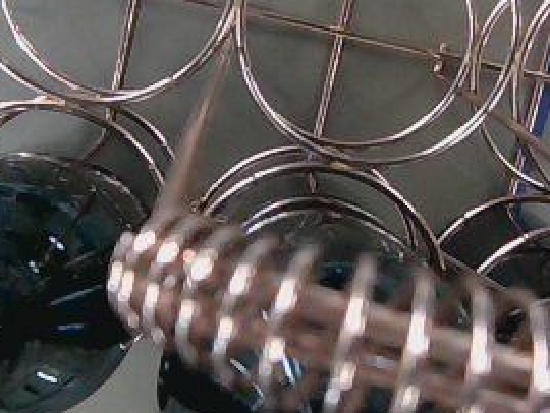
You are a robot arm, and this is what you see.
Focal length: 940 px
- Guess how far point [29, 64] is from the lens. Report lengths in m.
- The camera is 0.394 meters from point [29, 64].
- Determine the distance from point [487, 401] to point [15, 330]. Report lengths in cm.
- 13.3 centimeters
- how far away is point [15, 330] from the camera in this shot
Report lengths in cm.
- 19.9 centimeters, roughly.
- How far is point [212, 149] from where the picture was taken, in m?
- Maybe 0.402 meters.
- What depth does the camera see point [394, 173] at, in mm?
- Roughly 403 millimeters from the viewpoint.
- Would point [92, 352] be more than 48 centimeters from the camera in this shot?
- No
